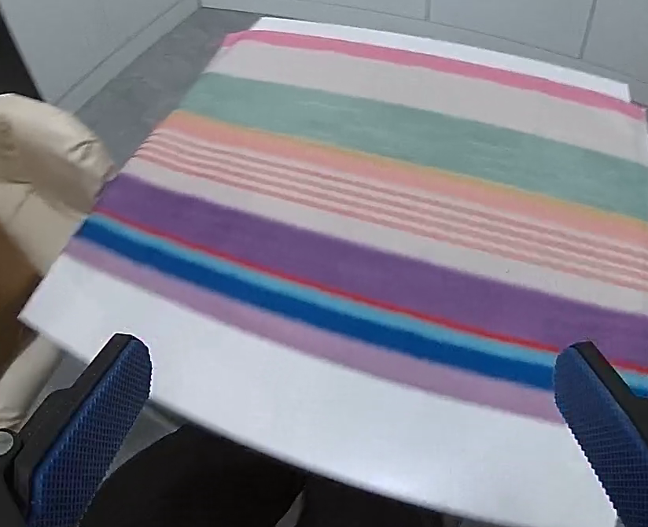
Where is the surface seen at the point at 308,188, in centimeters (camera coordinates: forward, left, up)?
(47.0, 1.5, 7.3)

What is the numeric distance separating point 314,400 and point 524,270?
8.18 inches

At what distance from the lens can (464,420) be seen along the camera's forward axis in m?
0.335

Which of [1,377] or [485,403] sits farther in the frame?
[1,377]

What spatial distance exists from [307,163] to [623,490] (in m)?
0.448

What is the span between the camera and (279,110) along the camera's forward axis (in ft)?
1.764

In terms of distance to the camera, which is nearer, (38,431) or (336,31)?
(38,431)

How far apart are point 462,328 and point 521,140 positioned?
0.235m

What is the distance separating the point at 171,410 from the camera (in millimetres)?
369

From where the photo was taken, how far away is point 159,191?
483 mm

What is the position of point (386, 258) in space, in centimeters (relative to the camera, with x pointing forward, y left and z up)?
(41.8, -5.4, 0.4)

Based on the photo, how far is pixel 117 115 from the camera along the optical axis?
1309mm

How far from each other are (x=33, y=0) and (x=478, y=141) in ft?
4.119

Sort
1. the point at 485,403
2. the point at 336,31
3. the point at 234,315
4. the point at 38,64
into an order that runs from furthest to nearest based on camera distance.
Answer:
1. the point at 38,64
2. the point at 336,31
3. the point at 234,315
4. the point at 485,403

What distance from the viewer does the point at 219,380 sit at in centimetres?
37.1

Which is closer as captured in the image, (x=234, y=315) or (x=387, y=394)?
(x=387, y=394)

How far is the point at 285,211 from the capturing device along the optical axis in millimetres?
457

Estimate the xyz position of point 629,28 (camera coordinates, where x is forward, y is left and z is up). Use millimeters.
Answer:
(984, -810, 599)

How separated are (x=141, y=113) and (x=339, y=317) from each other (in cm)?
115.8

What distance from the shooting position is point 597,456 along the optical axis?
83mm

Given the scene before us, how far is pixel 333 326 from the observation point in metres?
0.388

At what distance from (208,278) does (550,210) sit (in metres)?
0.324

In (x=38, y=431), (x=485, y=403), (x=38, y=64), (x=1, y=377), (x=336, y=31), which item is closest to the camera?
(x=38, y=431)
